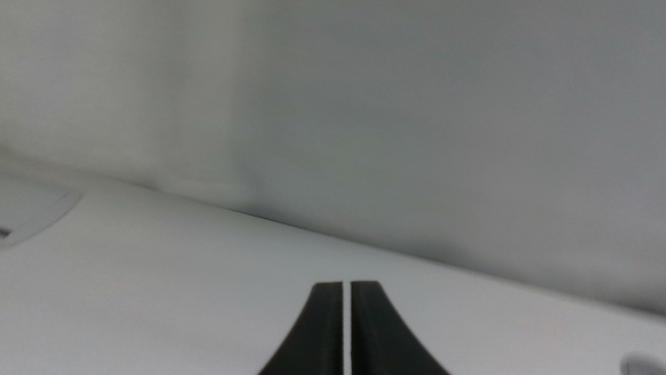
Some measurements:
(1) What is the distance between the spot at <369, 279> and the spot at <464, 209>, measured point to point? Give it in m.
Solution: Best guess: 0.136 metres.
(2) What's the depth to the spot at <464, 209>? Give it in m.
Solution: Maybe 0.599 metres.
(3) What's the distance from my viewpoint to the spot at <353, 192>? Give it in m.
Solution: About 0.622 metres from the camera.
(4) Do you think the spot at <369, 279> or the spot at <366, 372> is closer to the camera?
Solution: The spot at <366, 372>, I think.
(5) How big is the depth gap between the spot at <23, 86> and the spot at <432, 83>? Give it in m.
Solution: About 0.134 metres further away.
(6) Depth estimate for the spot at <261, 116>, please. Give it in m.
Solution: Roughly 0.600 metres from the viewpoint.
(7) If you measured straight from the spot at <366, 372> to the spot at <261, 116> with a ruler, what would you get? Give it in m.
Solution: Roughly 0.533 metres in a straight line.
